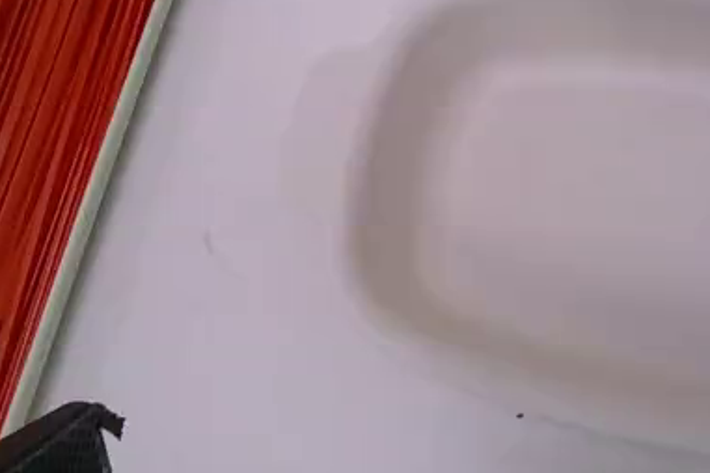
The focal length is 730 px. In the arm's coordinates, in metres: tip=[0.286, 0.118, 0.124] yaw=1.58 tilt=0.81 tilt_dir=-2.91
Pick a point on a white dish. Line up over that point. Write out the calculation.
White dish: at (662, 202)
Where the gripper would land: (567, 433)
Gap right in the picture ≈ 0.034 m
Gap up in the picture ≈ 0.076 m
Picture right, in the arm's axes = (cos(yaw), sin(yaw)) = (cos(1.58), sin(1.58)) = (-0.009, 1.000)
Picture up, in the arm's axes = (-sin(yaw), cos(yaw)) = (-1.000, -0.009)
Move = gap right × picture right + gap up × picture up = 0.034 × (-0.009, 1.000) + 0.076 × (-1.000, -0.009) = (-0.076, 0.033) m
Target = tip + move = (0.286, 0.118) + (-0.076, 0.033) = (0.210, 0.151) m
Length of the move = √((-0.076)² + 0.033²) = 0.083 m
Already lined up (within 0.02 m)? 0.083 ≥ 0.02, so no
